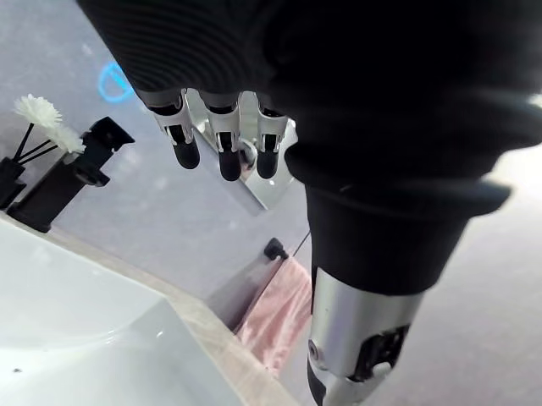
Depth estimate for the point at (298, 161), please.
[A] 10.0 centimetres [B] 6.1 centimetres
[B] 6.1 centimetres

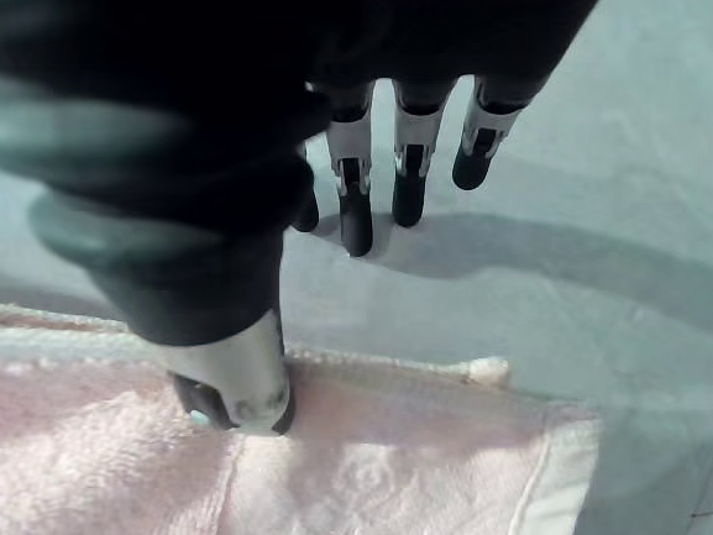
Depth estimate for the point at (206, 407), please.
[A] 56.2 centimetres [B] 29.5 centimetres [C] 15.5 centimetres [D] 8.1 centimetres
[D] 8.1 centimetres

